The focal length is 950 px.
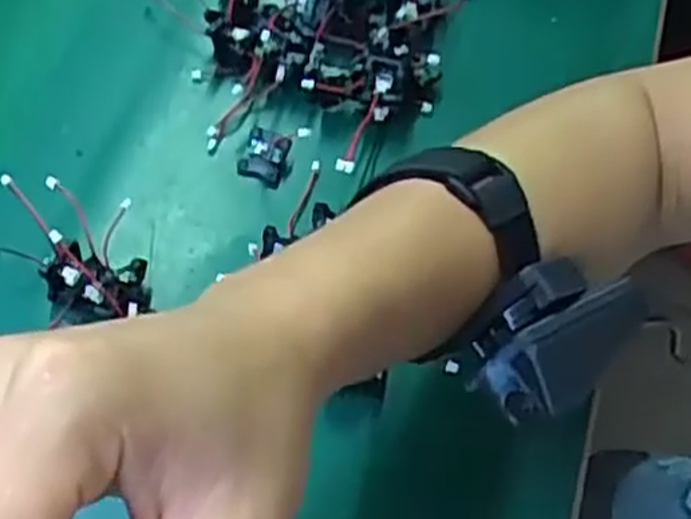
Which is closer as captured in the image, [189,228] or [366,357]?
[366,357]

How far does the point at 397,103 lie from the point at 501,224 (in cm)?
17.8

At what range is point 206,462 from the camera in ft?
0.647

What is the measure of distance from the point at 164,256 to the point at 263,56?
0.119m

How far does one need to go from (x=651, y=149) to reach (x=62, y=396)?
26.9 cm

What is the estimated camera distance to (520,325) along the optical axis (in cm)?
30.7

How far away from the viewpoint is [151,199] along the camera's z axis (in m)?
0.453

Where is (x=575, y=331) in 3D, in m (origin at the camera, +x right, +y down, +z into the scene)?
(0.073, 0.023, 0.311)

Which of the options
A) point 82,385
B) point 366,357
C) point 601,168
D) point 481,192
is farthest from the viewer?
point 601,168

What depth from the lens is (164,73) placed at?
1.678ft

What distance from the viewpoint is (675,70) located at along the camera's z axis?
389 millimetres

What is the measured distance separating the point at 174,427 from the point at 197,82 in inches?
13.34

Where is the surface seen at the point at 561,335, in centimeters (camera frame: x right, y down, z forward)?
(6.8, 2.4, 30.7)

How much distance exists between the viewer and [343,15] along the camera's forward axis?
51.6cm

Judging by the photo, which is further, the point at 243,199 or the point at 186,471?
the point at 243,199

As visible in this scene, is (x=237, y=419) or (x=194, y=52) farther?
(x=194, y=52)

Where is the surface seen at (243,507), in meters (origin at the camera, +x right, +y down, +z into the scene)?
(-0.022, 0.053, 0.201)

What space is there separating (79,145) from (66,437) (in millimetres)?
323

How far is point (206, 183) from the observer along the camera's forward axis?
1.529 ft

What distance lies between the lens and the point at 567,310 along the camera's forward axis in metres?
0.312

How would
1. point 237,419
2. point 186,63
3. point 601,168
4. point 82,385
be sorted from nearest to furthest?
point 82,385
point 237,419
point 601,168
point 186,63

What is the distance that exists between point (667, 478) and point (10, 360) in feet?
1.275

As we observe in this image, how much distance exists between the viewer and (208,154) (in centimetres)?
47.7
